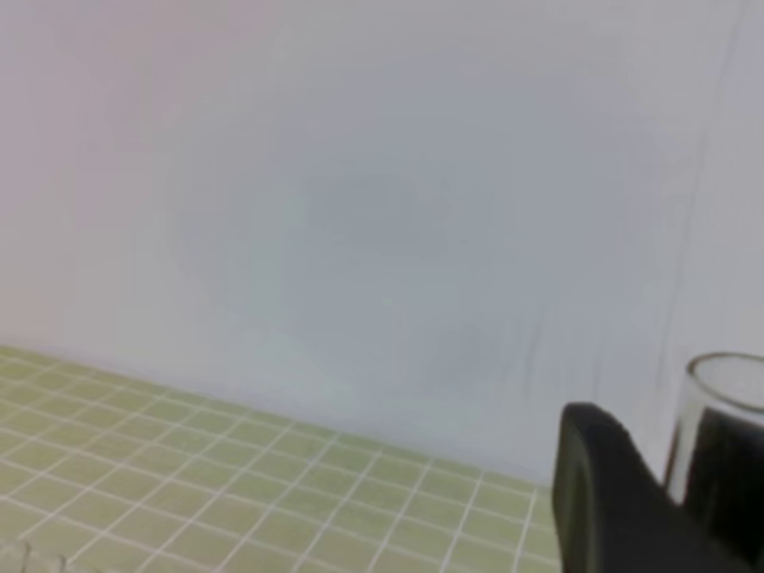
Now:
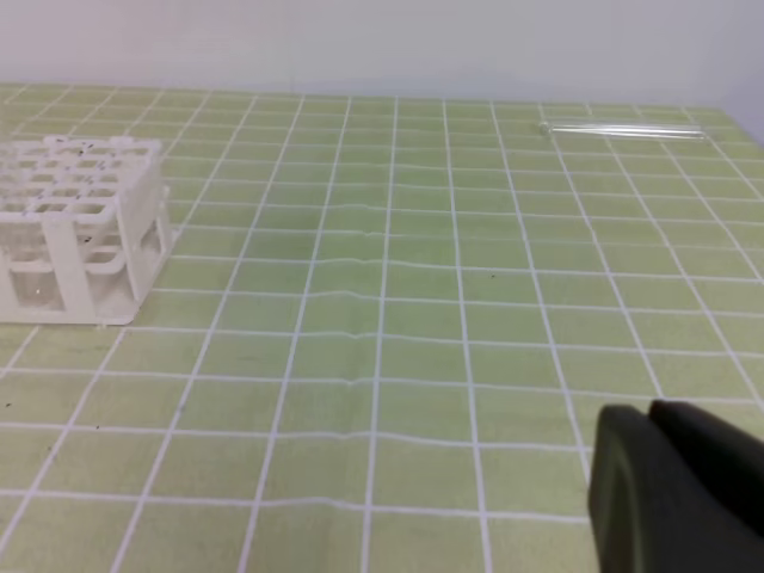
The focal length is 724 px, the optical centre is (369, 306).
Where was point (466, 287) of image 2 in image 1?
out of view
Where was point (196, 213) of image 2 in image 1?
out of view
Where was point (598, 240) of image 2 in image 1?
out of view
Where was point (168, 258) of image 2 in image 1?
out of view
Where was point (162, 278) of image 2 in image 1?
out of view
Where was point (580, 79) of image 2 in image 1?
out of view
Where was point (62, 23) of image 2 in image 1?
[389, 386]
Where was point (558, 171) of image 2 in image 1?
out of view
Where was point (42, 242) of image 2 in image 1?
out of view
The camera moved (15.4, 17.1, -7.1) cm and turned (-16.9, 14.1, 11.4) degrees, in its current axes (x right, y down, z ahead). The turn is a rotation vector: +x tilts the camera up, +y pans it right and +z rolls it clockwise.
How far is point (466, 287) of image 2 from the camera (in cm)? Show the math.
In image 1: out of view, so can't triangulate
Depth by eye ≈ 44.5 cm
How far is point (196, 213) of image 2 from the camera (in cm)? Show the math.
In image 1: out of view, so can't triangulate
Depth by eye ≈ 51.9 cm
